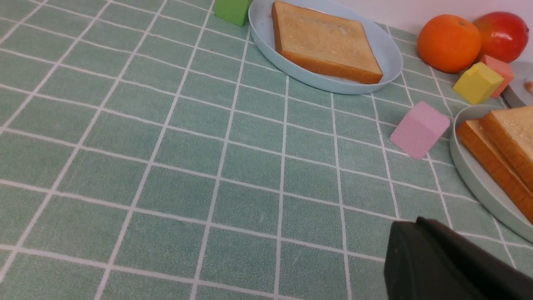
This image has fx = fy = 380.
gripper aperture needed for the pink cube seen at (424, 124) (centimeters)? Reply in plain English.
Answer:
The pink cube seen at (424, 124) measures 4.6 centimeters across.
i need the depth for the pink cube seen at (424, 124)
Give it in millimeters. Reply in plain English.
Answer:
The pink cube seen at (424, 124) is at a depth of 324 millimeters.
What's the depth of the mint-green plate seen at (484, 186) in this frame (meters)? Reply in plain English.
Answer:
From the viewpoint of this photo, the mint-green plate seen at (484, 186) is 0.315 meters away.
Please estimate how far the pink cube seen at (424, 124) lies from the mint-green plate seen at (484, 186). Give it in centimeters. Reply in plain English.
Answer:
Measured point to point, the pink cube seen at (424, 124) and the mint-green plate seen at (484, 186) are 7.0 centimeters apart.
